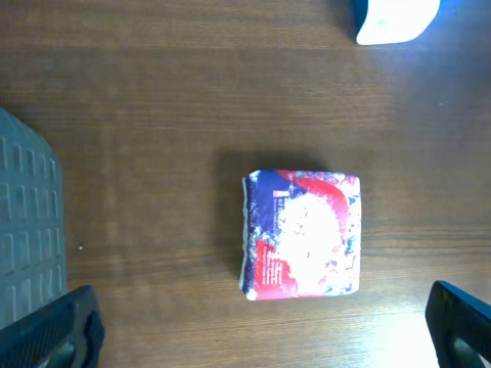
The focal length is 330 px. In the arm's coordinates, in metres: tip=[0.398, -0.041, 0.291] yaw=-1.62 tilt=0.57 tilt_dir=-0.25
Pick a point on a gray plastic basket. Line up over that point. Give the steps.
Gray plastic basket: at (2, 274)
Where the gripper would land: (232, 239)
Offset right in the picture ≈ -0.163 m
Offset up in the picture ≈ -0.016 m
Picture right, in the arm's axes = (cos(yaw), sin(yaw)) = (cos(-1.62), sin(-1.62)) = (-0.049, -0.999)
Picture up, in the arm's axes = (-sin(yaw), cos(yaw)) = (0.999, -0.049)
Move = offset right * picture right + offset up * picture up = -0.163 * (-0.049, -0.999) + (-0.016) * (0.999, -0.049) = (-0.008, 0.164) m
New position = tip + move = (0.398, -0.041) + (-0.008, 0.164) = (0.390, 0.123) m
Distance to move = sqrt((-0.008)^2 + 0.164^2) = 0.164 m
Lined up already (within 0.02 m)? 0.164 >= 0.02, so no
